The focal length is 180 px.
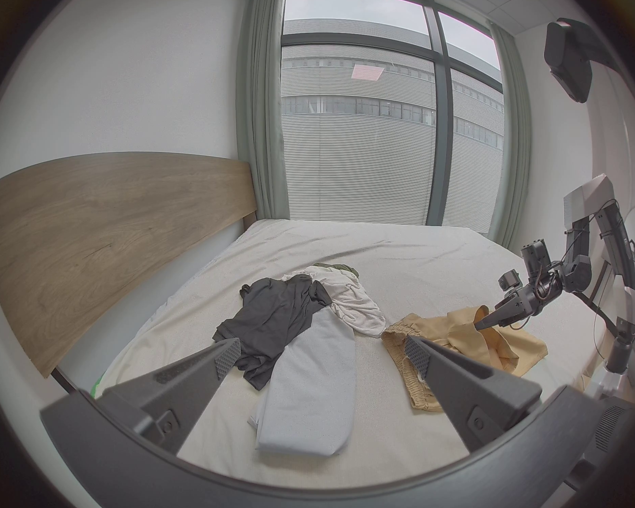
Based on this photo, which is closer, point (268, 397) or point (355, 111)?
point (268, 397)

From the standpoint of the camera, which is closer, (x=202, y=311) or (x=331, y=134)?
(x=202, y=311)

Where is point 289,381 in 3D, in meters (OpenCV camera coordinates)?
(-0.051, 0.229, 0.272)

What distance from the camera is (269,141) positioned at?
3.696 feet

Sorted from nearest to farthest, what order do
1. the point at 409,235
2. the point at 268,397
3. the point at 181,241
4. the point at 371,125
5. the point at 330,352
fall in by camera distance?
the point at 268,397, the point at 330,352, the point at 181,241, the point at 409,235, the point at 371,125

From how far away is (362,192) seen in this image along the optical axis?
4.818 feet

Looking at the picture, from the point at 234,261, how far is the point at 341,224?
833mm

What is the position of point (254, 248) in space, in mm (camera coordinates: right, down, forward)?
(-318, -26, 862)

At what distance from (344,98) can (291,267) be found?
146.5cm

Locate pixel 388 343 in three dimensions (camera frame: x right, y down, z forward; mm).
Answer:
(167, 213, 371)

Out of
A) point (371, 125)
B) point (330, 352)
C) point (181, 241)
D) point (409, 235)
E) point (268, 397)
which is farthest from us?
point (371, 125)

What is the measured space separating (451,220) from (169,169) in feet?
6.824

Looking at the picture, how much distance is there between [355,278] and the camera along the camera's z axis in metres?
0.573

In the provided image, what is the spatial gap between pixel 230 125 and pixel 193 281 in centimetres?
113.9

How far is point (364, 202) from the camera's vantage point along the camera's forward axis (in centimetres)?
150.0

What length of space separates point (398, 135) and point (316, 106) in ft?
2.456

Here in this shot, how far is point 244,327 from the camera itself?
0.369 metres

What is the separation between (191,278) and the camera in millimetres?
582

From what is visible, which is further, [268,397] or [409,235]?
[409,235]

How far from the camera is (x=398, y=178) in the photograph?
4.635ft

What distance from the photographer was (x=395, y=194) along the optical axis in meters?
1.468

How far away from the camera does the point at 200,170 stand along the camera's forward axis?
0.686m

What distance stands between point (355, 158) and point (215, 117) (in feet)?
3.605
